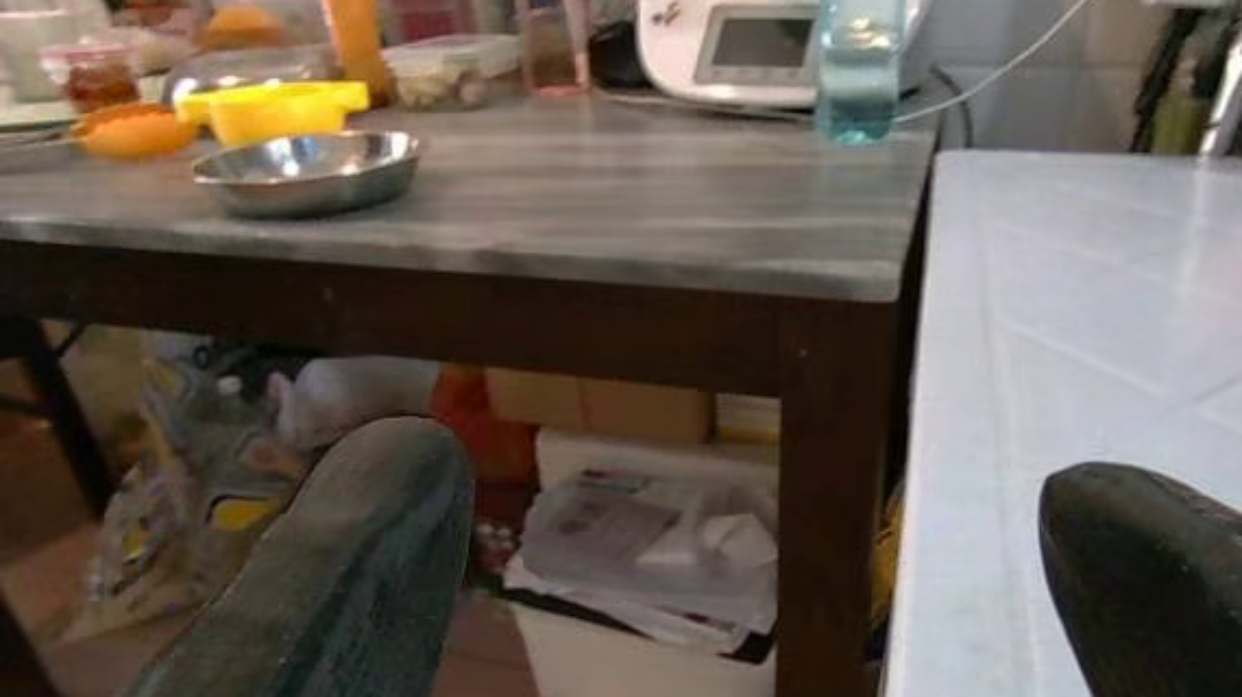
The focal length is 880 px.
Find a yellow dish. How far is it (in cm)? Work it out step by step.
Location: (273, 107)
Edges: (188, 123), (369, 97)
Span in pixels = √((369 − 188)² + (123 − 97)²) = 183 px
Actual span ≈ 14.1 cm
Distance from the camera = focal length × actual span / span in pixels = 880 × 14.1 / 183 = 67.8 cm
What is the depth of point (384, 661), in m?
0.074
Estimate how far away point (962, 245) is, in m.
0.486
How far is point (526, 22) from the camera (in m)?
0.974
